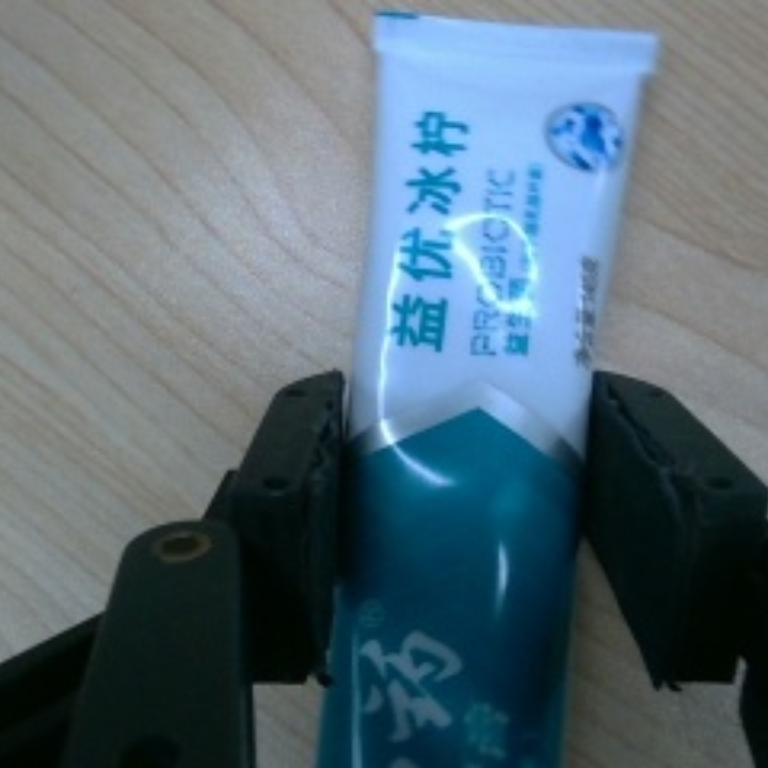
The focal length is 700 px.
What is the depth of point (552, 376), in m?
0.09
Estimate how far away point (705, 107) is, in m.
0.12
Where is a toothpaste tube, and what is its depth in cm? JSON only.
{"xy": [510, 100], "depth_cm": 9.5}
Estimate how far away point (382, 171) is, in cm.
9.4
